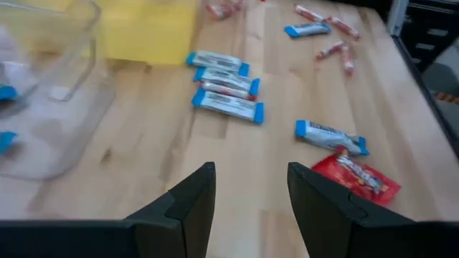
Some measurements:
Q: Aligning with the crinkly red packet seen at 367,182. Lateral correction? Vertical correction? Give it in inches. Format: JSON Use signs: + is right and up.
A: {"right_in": 6, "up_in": -3}
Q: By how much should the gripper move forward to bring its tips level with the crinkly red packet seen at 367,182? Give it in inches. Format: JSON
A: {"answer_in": 5}
